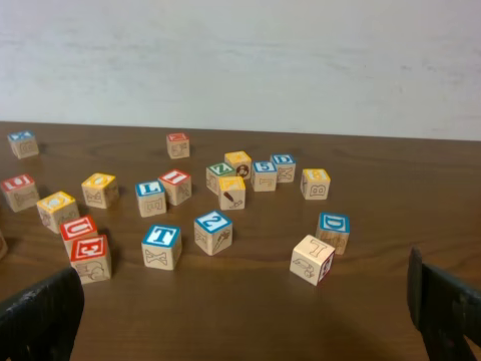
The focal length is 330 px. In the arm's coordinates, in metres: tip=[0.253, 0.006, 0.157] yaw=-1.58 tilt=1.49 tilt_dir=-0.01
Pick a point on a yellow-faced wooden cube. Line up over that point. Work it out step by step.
Yellow-faced wooden cube: pixel (57, 206)
Spot straight below the gripper: below the image
Gap right in the image ≈ -0.198 m
Gap up in the image ≈ 0.221 m
Image right, in the arm's axes = (cos(yaw), sin(yaw)) = (cos(-1.58), sin(-1.58)) = (-0.009, -1.000)
Image up, in the arm's axes = (-sin(yaw), cos(yaw)) = (1.000, -0.009)
Move = gap right × image right + gap up × image up = -0.198 × (-0.009, -1.000) + 0.221 × (1.000, -0.009) = (0.223, 0.196) m
Target = tip + move = (0.253, 0.006) + (0.223, 0.196) = (0.476, 0.202) m
Length of the move = √(0.223² + 0.196²) = 0.297 m
Already lined up (within 0.02 m)? 0.297 ≥ 0.02, so no
